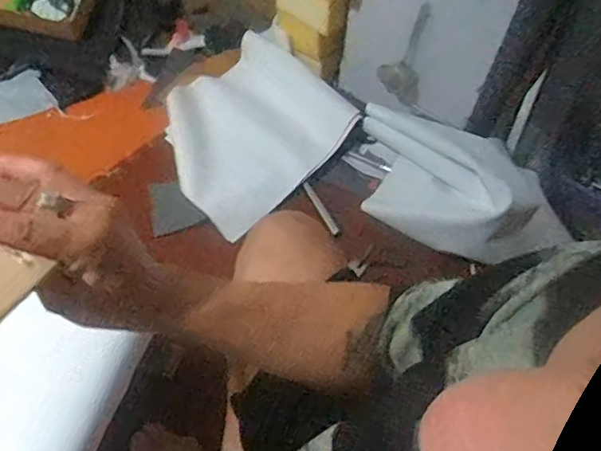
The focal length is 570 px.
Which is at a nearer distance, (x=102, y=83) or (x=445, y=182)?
(x=445, y=182)

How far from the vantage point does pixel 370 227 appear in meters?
1.082

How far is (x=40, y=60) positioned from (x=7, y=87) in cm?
9.7

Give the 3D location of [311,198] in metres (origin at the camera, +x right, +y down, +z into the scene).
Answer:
(0.022, -0.055, 1.139)

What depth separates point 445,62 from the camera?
116.4 cm

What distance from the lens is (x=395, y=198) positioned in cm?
110.9

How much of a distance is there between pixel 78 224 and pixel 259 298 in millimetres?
151

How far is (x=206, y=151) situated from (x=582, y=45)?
2.706ft

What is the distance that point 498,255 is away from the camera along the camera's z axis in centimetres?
105.3

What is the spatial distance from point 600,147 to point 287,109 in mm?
745

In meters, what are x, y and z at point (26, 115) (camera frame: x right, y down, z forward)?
(-0.576, -0.232, 1.193)

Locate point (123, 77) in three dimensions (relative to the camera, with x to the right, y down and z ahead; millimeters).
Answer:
(-395, -330, 1263)

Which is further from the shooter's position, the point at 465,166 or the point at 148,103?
the point at 148,103

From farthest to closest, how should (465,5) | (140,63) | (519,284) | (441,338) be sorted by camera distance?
(140,63), (465,5), (441,338), (519,284)

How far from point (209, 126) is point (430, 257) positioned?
1.688 feet

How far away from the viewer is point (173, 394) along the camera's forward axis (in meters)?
0.895

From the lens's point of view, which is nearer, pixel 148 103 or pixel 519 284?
pixel 519 284

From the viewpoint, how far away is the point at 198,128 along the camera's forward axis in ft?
3.770

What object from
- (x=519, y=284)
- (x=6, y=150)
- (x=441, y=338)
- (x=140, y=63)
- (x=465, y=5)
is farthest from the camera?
(x=140, y=63)

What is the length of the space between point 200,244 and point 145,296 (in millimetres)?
622

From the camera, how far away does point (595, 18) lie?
1.160m

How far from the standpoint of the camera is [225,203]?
1085 mm

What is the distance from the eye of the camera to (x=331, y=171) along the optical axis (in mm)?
1174
